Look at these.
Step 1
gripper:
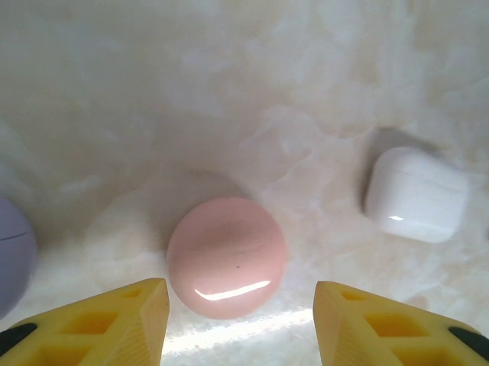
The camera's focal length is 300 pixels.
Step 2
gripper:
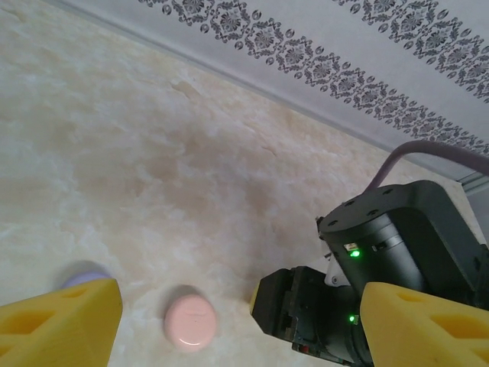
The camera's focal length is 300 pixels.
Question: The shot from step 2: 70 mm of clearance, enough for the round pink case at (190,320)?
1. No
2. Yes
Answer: 2

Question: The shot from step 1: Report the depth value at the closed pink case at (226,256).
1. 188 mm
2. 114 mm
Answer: 2

